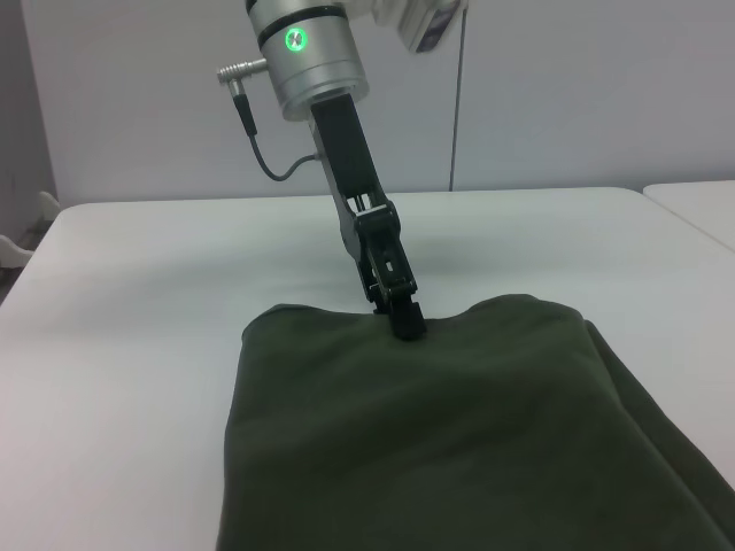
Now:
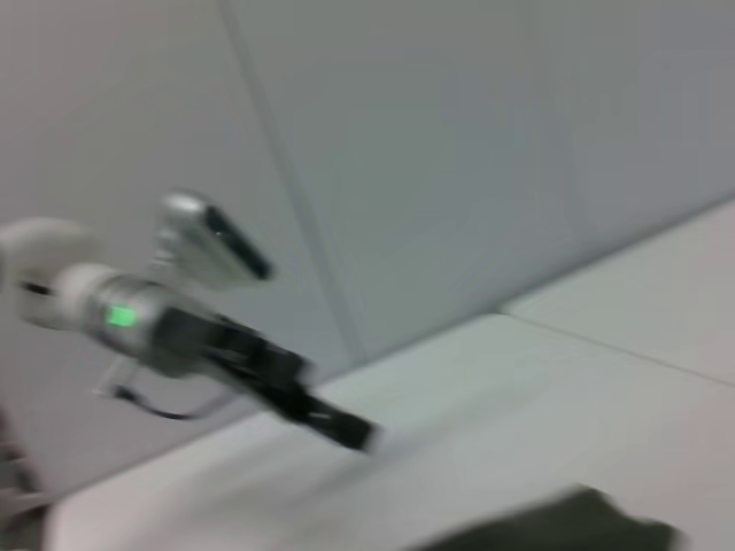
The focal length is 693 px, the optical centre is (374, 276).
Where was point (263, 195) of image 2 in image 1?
out of view
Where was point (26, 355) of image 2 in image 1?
[70, 25]
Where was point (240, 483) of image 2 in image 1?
[262, 256]
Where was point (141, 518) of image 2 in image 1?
[145, 251]
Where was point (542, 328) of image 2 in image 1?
[659, 217]
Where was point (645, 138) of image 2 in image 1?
out of view
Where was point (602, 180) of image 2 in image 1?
out of view
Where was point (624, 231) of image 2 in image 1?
out of view
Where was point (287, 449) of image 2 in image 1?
[324, 240]
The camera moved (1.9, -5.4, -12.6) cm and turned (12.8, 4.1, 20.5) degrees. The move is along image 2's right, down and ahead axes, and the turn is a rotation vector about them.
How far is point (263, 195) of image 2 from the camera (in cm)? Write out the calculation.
In image 1: out of view, so can't triangulate
Estimated depth: about 83.5 cm
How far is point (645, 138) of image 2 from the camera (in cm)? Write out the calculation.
In image 1: out of view, so can't triangulate
Estimated depth: about 101.7 cm
